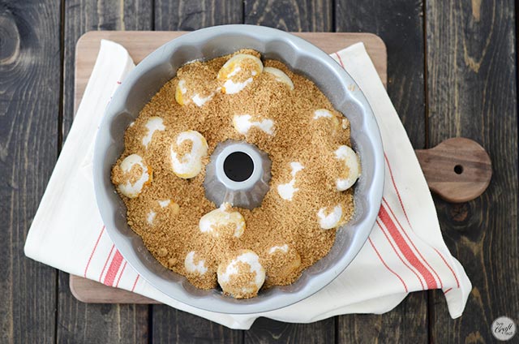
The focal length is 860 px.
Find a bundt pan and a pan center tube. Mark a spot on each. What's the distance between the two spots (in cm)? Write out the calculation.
Bundt pan: at (298, 64), depth ~ 80.0 cm
Pan center tube: at (238, 174), depth ~ 82.1 cm
Difference in the image plane ~ 11.7 cm
Depth difference = 82.1 - 80.0 = 2.1 cm
Straight-line distance = sqrt(difference in the image plane**2 + depth difference**2) = sqrt(11.7**2 + 2.1**2) = 11.9 cm
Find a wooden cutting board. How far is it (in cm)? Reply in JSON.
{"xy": [436, 164], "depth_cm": 86.6}
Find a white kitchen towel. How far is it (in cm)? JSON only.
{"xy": [353, 290], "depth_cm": 83.8}
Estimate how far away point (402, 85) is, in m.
0.900
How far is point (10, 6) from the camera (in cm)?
90.0
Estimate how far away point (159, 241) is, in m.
0.781
